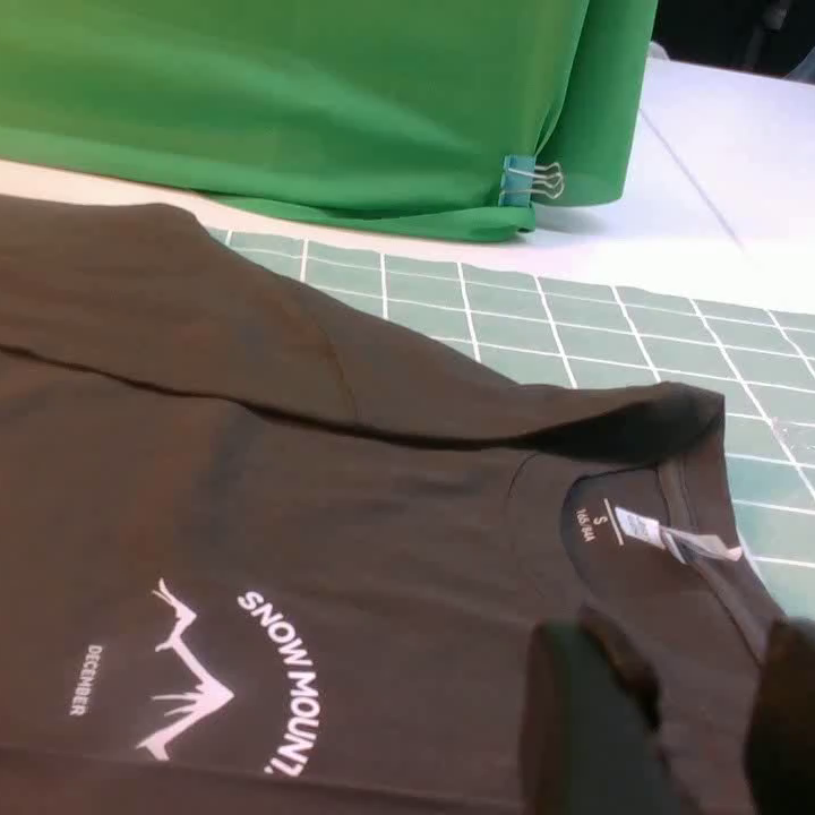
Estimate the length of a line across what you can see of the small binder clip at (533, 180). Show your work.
True size ≈ 4.2 cm
Endpoints: (500, 180), (564, 180)
Apparent size = 564 - 500 = 64 px
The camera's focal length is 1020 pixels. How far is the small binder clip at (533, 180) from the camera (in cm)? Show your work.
Depth = focal length * true size / apparent size = 1020 * 4.2 / 64 = 66.9 cm
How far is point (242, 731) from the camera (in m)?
0.306
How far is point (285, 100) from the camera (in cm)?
64.2
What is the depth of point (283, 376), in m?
0.481
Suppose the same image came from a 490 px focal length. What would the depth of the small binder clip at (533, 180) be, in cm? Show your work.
Depth = focal length * true size / apparent size = 490 * 4.2 / 64 = 32.2 cm
